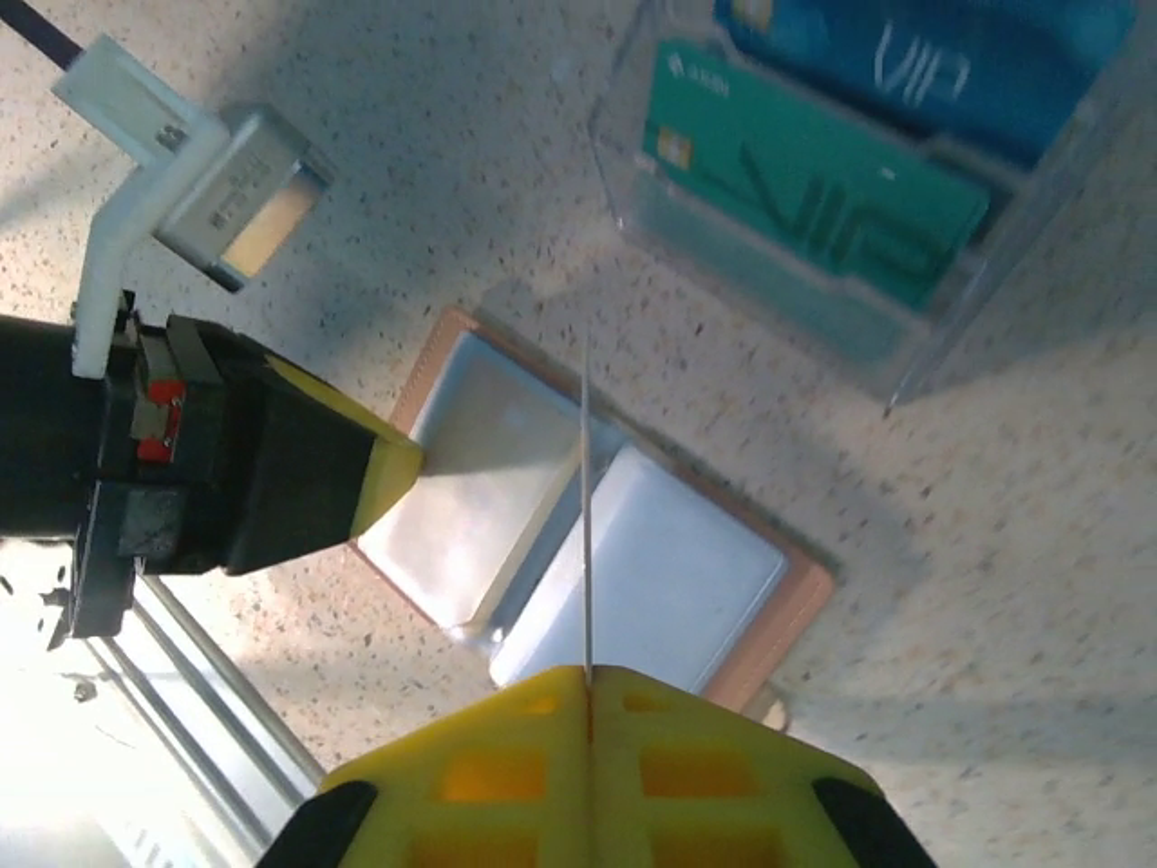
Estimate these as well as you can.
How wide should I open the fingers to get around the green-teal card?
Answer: That'd be about 36 millimetres.
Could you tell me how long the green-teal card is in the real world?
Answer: My estimate is 85 millimetres.
